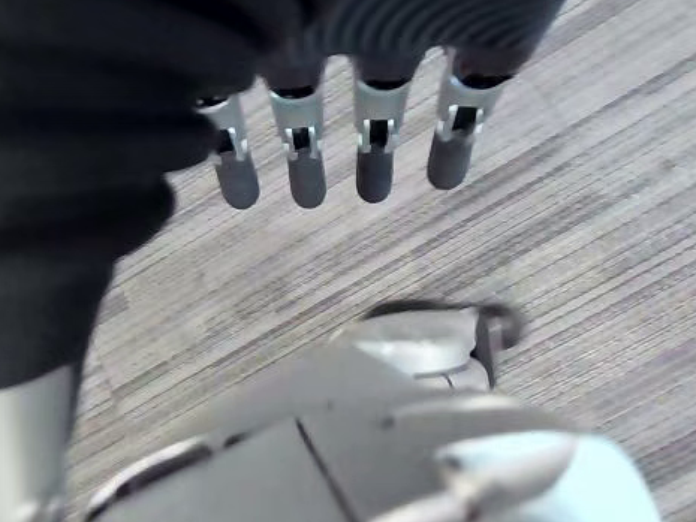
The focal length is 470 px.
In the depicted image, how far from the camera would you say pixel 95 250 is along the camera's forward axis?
6.1 centimetres

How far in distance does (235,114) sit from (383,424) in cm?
11.3

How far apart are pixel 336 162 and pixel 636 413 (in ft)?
1.425

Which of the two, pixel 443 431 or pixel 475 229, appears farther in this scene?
pixel 475 229

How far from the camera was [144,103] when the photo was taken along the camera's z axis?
56mm

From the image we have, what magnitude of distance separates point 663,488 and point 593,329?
0.577 ft

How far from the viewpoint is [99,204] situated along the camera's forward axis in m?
0.059

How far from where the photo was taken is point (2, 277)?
57 millimetres

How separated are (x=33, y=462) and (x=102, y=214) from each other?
0.061m

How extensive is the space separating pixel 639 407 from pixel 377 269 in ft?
1.030

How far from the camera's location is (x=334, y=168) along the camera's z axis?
1.918ft

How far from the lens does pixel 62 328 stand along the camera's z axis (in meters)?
0.075

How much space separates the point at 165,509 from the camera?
0.393 ft

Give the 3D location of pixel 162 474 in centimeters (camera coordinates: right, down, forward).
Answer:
(-5.3, 6.1, 13.2)

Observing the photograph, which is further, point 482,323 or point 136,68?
point 482,323

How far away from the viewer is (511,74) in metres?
0.134

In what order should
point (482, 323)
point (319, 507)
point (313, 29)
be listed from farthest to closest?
point (482, 323) > point (319, 507) > point (313, 29)

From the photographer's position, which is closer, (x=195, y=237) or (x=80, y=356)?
(x=80, y=356)

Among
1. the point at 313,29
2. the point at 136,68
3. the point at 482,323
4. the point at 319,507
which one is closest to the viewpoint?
the point at 136,68

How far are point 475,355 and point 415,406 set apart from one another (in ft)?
1.363

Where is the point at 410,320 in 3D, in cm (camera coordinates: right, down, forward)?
(7.0, 6.7, 54.3)

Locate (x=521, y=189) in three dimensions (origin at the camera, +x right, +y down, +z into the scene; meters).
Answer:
(0.200, -0.084, 0.569)

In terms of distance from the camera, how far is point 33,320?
6.7cm
